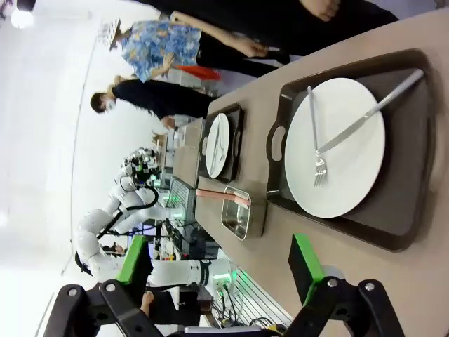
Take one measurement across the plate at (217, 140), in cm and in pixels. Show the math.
Real span ≈ 26.5 cm
Edge pixels: (214, 178), (221, 113)
Span in the image = √((221 − 214)² + (178 − 113)²) = 65 px
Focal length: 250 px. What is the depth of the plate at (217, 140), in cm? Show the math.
Depth = focal length × real span / span in the image = 250 × 26.5 / 65 = 101.9 cm
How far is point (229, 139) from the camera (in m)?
0.938
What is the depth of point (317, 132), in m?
0.483
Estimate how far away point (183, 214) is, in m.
2.254
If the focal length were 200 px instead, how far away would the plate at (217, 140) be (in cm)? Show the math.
Depth = focal length × real span / span in the image = 200 × 26.5 / 65 = 81.5 cm
